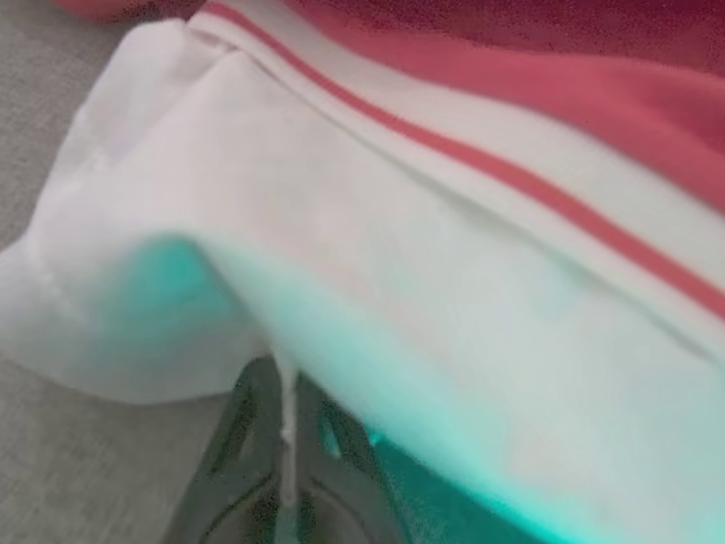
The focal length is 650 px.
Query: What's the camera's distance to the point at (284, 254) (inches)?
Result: roughly 3.5 inches
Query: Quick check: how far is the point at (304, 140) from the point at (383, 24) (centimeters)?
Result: roughly 3.1 centimeters
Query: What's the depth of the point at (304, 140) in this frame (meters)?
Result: roughly 0.109 meters
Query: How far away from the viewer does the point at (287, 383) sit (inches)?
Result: roughly 3.5 inches
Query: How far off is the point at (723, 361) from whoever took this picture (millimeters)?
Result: roughly 87 millimeters
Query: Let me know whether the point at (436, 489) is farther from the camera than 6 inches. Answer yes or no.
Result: no
